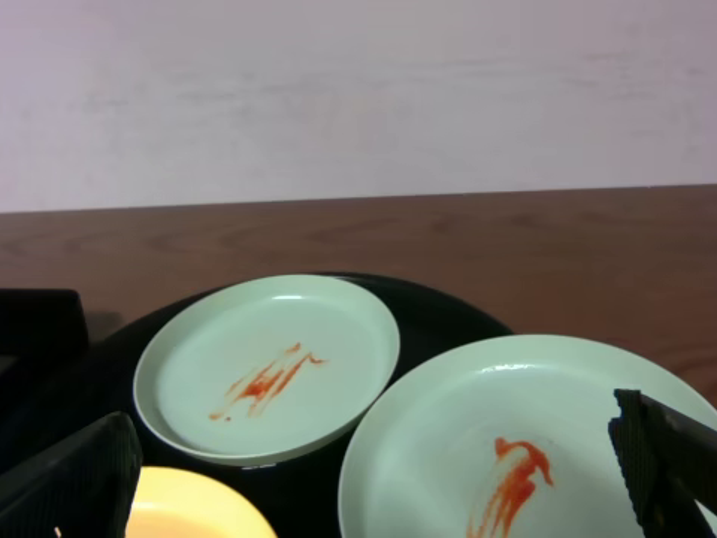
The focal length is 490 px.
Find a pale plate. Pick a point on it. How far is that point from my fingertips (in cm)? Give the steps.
Where the fingertips would meet: at (362, 445), depth ≈ 9.5 cm
Pale plate: at (286, 342), depth ≈ 37.7 cm
Forward = object depth − fingertip depth = 37.7 − 9.5 = 28.2 cm
Right of the fingertips ≈ -6.0 cm
Down from the fingertips ≈ 2.4 cm
Total distance = √(forward² + right² + down²) = √(28.2² + (-6.0)² + 2.4²) = 28.9 cm
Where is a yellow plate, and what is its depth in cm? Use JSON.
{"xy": [185, 507], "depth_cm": 25.6}
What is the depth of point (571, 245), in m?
0.500
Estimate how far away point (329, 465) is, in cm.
28.3
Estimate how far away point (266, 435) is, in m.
0.302
